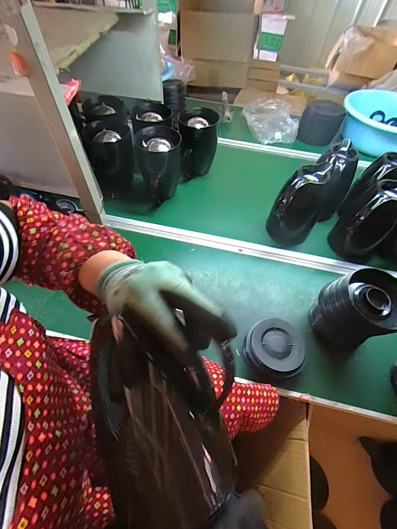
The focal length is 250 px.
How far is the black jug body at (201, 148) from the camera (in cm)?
84.0
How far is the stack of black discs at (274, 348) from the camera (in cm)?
53.0
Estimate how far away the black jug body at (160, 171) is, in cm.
77.4
